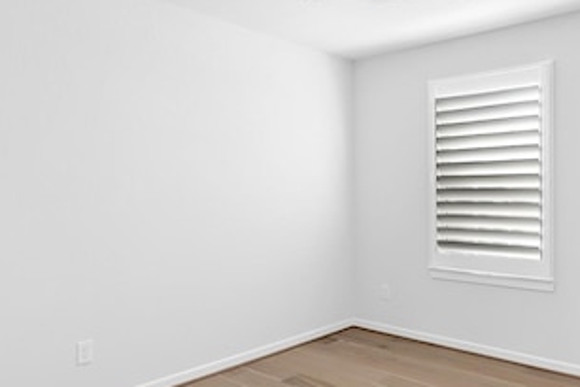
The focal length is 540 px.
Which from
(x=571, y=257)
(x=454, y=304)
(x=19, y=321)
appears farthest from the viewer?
(x=454, y=304)

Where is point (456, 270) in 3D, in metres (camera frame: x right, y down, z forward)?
(1.27, 0.59, 3.95)

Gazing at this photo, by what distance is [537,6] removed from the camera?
3.25m

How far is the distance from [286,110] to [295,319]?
163 cm

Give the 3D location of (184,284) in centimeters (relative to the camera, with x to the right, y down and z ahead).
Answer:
(-66, 58, 346)

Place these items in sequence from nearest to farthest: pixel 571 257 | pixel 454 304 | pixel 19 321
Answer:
pixel 19 321 → pixel 571 257 → pixel 454 304

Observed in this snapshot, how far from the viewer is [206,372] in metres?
3.56

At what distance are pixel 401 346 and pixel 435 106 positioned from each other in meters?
1.88

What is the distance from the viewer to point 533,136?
3.52 meters

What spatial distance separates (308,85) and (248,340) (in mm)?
2013

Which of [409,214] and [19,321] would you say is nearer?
[19,321]

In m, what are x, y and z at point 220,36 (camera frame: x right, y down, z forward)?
(-0.45, -1.04, 3.64)

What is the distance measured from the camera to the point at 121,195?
3164mm

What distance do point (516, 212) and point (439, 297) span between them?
0.93 metres

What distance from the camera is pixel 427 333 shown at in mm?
4153

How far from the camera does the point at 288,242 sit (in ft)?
13.5

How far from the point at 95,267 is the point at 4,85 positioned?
104 cm

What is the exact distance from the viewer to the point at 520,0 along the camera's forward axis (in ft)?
10.4

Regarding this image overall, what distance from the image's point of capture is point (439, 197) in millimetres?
4086

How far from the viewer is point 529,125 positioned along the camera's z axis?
3540 millimetres

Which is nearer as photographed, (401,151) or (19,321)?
(19,321)

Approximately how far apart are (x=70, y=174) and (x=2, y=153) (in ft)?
1.11
